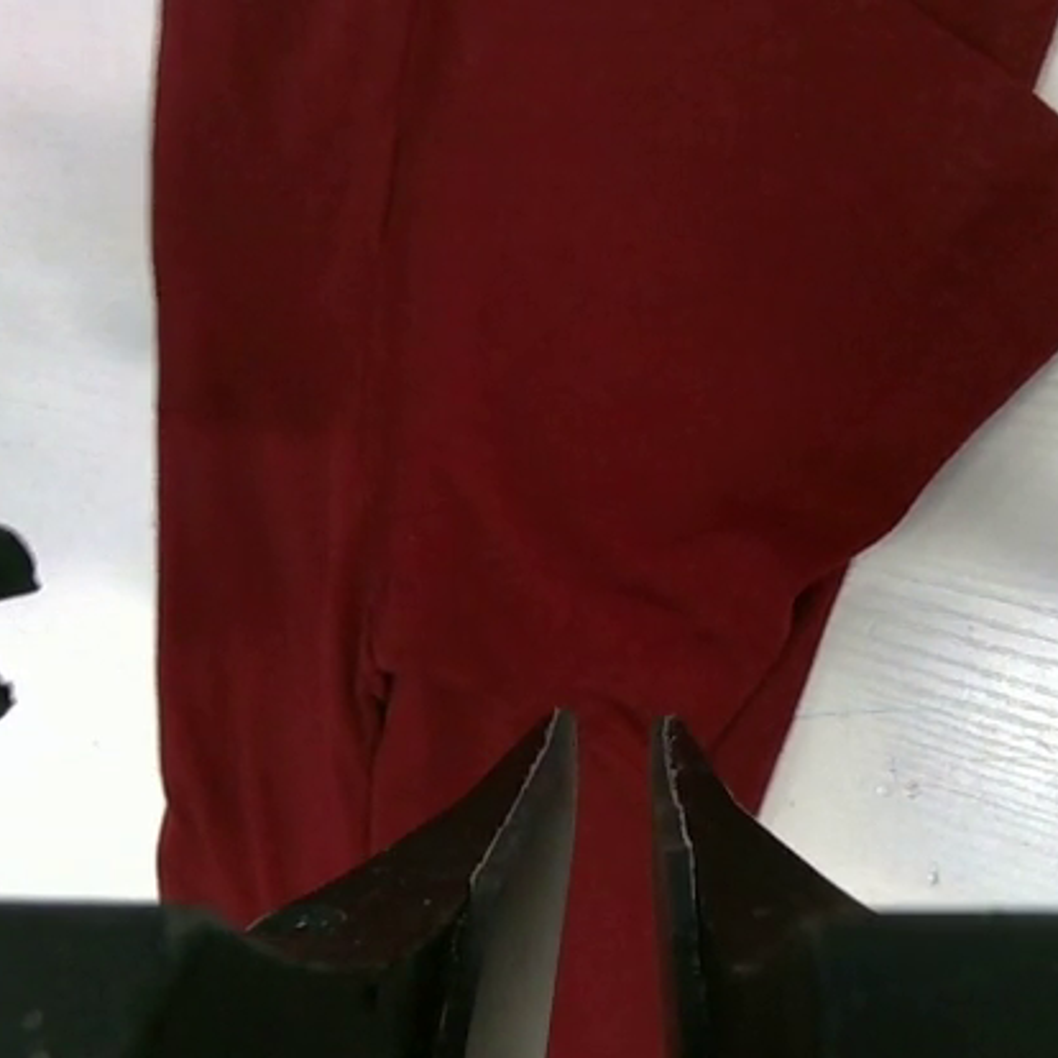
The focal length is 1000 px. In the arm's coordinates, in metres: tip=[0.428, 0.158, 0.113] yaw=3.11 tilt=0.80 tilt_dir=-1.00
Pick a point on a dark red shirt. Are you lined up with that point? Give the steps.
Dark red shirt: pixel (601, 333)
Going straight down, the gripper lands at: (833, 614)
Error right in the picture ≈ -0.058 m
Error up in the picture ≈ 0.061 m
Picture right, in the arm's axes = (cos(yaw), sin(yaw)) = (cos(3.11), sin(3.11)) = (-1.000, 0.032)
Picture up, in the arm's axes = (-sin(yaw), cos(yaw)) = (-0.032, -1.000)
Move = error right × picture right + error up × picture up = -0.058 × (-1.000, 0.032) + 0.061 × (-0.032, -1.000) = (0.056, -0.063) m
New position = tip + move = (0.428, 0.158) + (0.056, -0.063) = (0.484, 0.095) m
Length of the move = √(0.056² + (-0.063)²) = 0.084 m
Lined up (within 0.02 m)? 0.084 ≥ 0.02, so no
